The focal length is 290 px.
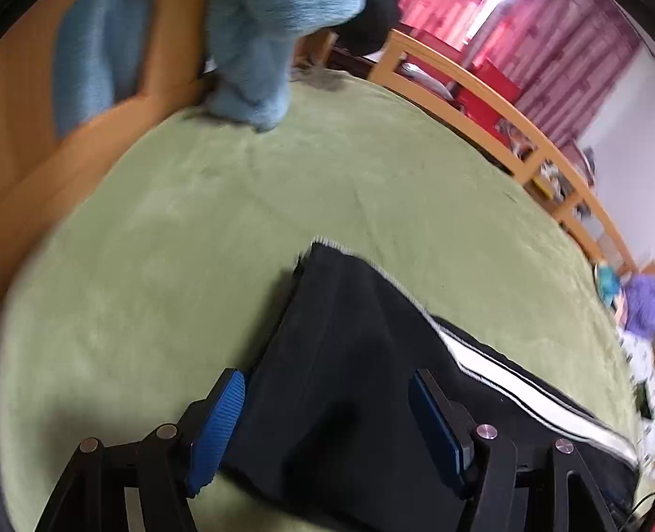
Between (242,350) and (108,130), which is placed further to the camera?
(108,130)

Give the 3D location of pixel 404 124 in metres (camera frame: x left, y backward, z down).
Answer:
(-0.221, -0.751, -0.416)

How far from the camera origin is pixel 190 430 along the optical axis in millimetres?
68

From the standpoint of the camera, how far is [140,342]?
171mm

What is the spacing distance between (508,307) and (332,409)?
1.240 feet

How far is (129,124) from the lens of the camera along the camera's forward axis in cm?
26.5

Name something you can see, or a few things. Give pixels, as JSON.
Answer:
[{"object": "light blue blanket", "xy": [255, 41]}]

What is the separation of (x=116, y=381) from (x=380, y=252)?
0.303 metres

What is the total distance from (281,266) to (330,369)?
120 mm

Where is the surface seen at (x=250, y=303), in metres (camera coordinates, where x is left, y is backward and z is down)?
(0.064, -0.233, 0.030)

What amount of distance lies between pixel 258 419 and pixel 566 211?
4.575 feet

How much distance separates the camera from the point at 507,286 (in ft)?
1.471

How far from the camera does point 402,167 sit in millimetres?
543

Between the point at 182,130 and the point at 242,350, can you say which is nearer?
the point at 242,350

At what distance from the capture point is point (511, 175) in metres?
0.956

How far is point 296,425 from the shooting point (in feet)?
0.528

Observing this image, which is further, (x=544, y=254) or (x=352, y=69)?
(x=352, y=69)

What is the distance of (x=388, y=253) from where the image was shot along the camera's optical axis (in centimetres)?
35.4
